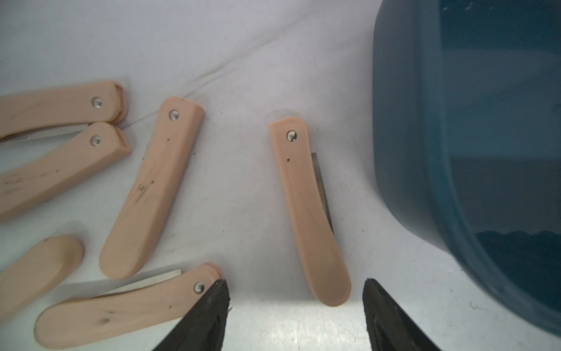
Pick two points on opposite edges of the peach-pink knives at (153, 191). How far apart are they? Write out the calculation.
Physical span ≈ 2.1 cm
Edge pixels: (134, 183), (173, 199)
Apparent span = √((173 - 134)² + (199 - 183)²) = 42 px
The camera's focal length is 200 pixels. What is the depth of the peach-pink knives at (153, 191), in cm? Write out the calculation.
Depth = focal length · physical span / apparent span = 200 · 2.1 / 42 = 10.0 cm
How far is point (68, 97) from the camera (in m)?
0.104
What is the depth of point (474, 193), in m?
0.111
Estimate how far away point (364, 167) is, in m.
0.112
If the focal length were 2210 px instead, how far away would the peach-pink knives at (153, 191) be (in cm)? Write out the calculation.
Depth = focal length · physical span / apparent span = 2210 · 2.1 / 42 = 110.5 cm
